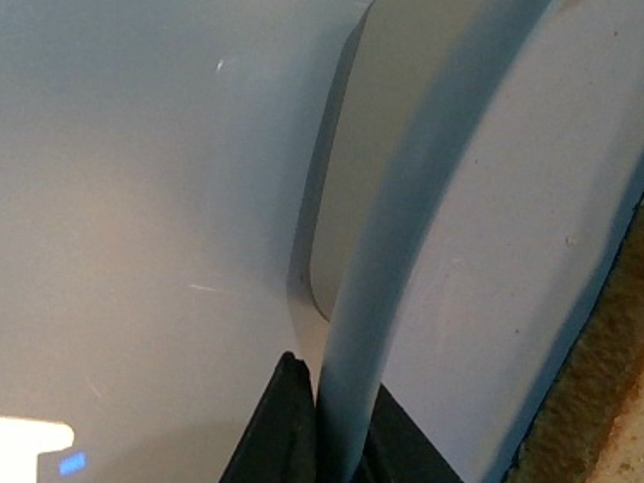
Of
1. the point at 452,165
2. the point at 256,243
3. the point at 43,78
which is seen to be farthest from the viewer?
the point at 256,243

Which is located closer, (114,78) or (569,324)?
(569,324)

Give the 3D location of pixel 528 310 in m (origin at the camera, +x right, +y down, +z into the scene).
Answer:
(0.040, 0.013, 0.137)

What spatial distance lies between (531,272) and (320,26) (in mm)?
369

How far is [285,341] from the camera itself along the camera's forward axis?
46.2 centimetres

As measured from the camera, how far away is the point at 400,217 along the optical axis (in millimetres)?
81

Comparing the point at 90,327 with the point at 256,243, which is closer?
the point at 90,327

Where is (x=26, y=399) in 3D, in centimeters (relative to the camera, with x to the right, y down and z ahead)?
(-16.0, 8.6, 35.8)

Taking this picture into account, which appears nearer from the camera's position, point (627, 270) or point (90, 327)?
point (627, 270)

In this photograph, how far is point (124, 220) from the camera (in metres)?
0.390

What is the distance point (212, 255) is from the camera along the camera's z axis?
42.5 cm

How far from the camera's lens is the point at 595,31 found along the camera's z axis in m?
0.123

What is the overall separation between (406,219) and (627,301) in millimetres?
85

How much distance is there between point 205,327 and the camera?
0.425 metres

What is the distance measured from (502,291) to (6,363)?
304 millimetres

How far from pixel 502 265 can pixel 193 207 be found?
0.311 meters

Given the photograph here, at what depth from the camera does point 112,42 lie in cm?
38.0

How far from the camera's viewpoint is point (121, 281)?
39.0 cm

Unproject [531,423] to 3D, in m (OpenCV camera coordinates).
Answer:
(0.044, 0.039, 0.152)

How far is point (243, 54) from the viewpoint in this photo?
0.432 metres

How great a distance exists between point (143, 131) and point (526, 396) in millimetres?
304

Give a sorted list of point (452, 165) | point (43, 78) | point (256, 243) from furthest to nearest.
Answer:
point (256, 243) > point (43, 78) > point (452, 165)
